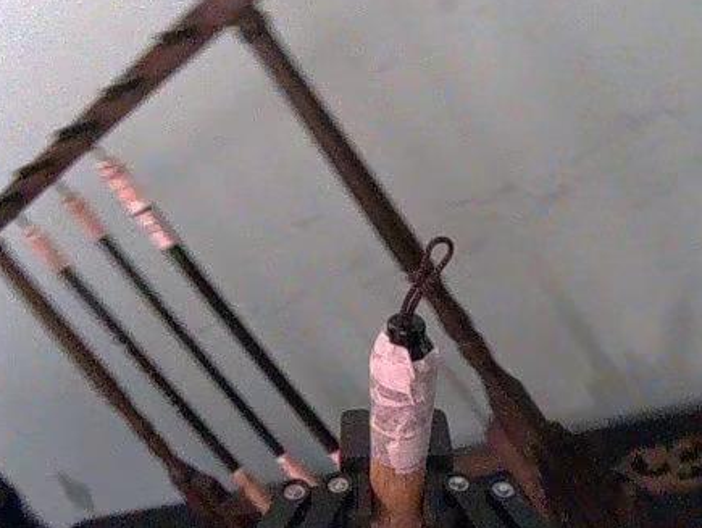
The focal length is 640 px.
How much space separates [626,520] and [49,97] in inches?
18.48

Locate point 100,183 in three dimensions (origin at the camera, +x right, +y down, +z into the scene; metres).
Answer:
(-0.199, -0.065, 0.505)

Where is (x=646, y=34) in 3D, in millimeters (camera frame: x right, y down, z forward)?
(140, -109, 291)

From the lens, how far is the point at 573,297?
0.390m

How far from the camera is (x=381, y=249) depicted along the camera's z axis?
0.429 meters

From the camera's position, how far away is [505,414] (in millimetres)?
286

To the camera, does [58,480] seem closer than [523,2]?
No

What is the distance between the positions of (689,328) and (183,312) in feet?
1.275

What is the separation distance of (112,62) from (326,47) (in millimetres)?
165

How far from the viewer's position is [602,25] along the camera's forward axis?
0.969ft

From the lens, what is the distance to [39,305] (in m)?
0.399

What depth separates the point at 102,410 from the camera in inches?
28.04

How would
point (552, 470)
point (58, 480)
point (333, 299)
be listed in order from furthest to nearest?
point (58, 480), point (333, 299), point (552, 470)

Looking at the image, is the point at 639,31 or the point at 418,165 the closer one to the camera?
the point at 639,31

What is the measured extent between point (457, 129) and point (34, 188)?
0.762 feet

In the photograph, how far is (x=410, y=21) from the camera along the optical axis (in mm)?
332

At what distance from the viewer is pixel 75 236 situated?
0.557 metres

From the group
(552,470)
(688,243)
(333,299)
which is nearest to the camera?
(552,470)

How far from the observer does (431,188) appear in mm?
386

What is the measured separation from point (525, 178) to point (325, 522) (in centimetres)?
27.2

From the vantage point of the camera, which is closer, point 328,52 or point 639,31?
point 639,31

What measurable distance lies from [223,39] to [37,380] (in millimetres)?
520

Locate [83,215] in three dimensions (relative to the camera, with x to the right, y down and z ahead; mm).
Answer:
(-134, -25, 320)
